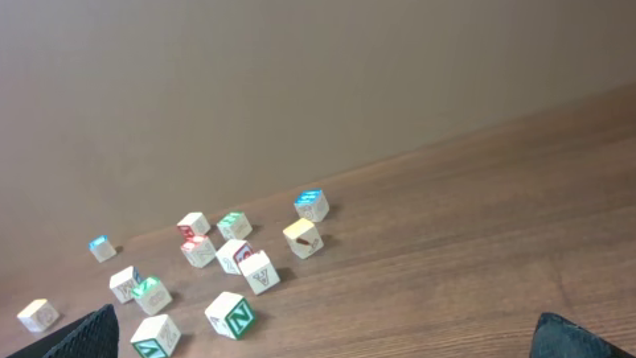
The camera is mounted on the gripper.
Vertical direction in the photo, the numbered cube at (x=230, y=315) to the pinched cube at (x=300, y=234): up.
The sideways direction that takes the gripper toward the pinched cube at (x=300, y=234) is left.
From the camera's view, the numbered cube at (x=230, y=315) is located, with respect to the hand, on the left.
